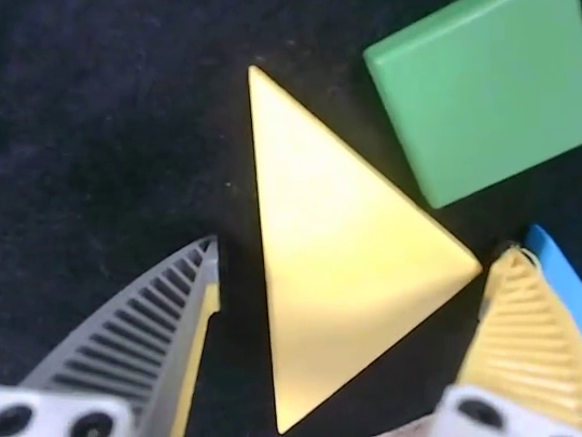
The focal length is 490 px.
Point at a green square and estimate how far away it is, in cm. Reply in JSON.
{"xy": [487, 85], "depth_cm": 8.7}
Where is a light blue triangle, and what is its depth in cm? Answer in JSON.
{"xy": [562, 277], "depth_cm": 11.2}
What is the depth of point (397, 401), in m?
0.129
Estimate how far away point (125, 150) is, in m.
0.098
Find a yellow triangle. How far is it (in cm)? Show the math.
Position in the image: (361, 264)
Endpoints: (264, 250), (451, 234)
Apparent size = √((451 − 264)² + (250 − 234)²) = 188 px
Real size ≈ 4.1 cm
Depth = focal length × real size / apparent size = 490 × 4.1 / 188 = 10.7 cm
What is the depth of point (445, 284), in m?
0.110
